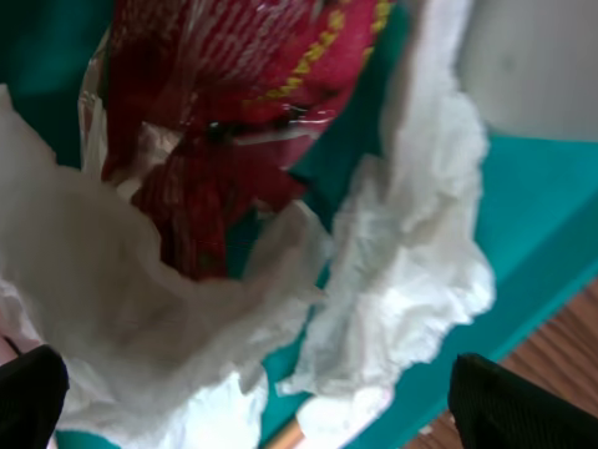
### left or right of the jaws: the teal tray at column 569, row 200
Easy: right.

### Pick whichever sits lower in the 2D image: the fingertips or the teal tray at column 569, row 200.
The fingertips are lower in the 2D image.

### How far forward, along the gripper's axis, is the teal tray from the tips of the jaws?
72 millimeters along the approach axis.

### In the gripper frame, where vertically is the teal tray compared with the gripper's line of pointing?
Jog 14 millimeters up.

